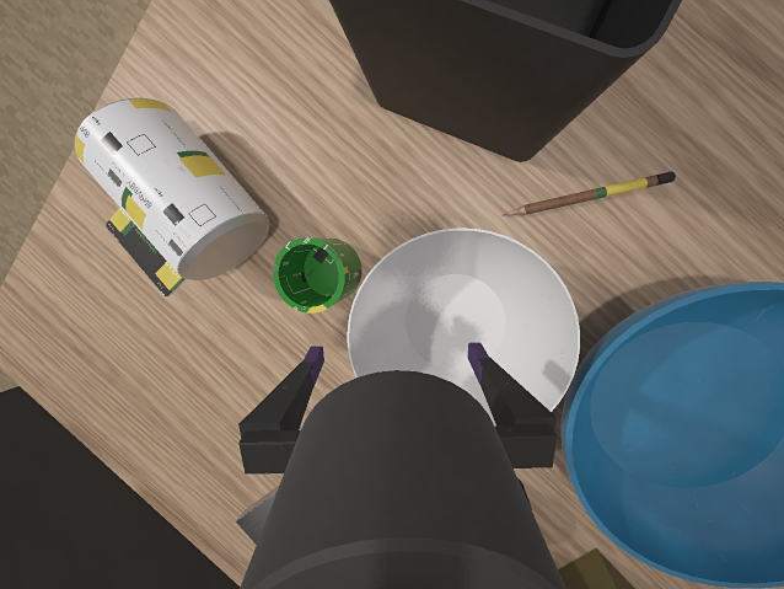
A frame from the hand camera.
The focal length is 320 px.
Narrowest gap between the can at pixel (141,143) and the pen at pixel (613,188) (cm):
18 centimeters
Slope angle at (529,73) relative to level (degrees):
90 deg
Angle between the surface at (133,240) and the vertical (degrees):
90 deg
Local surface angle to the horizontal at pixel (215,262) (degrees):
90 deg
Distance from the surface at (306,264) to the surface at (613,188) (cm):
23 centimeters
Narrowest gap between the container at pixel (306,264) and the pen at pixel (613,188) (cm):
12 centimeters
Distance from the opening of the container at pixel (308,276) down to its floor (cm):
4 centimeters
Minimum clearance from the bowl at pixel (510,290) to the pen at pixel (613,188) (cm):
4 centimeters
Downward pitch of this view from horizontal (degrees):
77 deg
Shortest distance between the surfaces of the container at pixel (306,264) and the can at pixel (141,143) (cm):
3 centimeters
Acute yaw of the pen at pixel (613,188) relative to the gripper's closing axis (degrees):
11 deg
